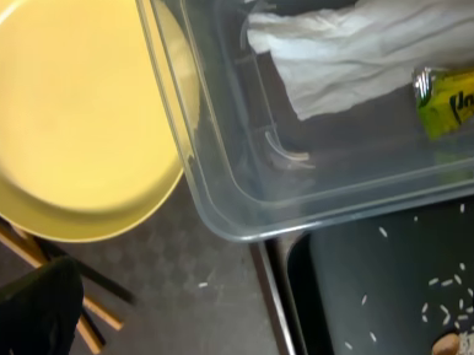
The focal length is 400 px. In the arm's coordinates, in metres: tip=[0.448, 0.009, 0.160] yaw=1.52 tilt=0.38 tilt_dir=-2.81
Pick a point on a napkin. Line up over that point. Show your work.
Napkin: at (423, 14)
Going straight down, the gripper lands at: (297, 224)
Offset right in the picture: about 0.060 m
Offset up in the picture: about 0.099 m
Picture right, in the arm's axes = (cos(yaw), sin(yaw)) = (cos(1.52), sin(1.52)) = (0.051, 0.999)
Picture up, in the arm's axes = (-sin(yaw), cos(yaw)) = (-0.999, 0.051)
Move = offset right * picture right + offset up * picture up = 0.060 * (0.051, 0.999) + 0.099 * (-0.999, 0.051) = (-0.096, 0.065) m
Target = tip + move = (0.448, 0.009) + (-0.096, 0.065) = (0.352, 0.074) m
Distance to move = sqrt((-0.096)^2 + 0.065^2) = 0.116 m
Lined up already (within 0.02 m)? 0.116 >= 0.02, so no
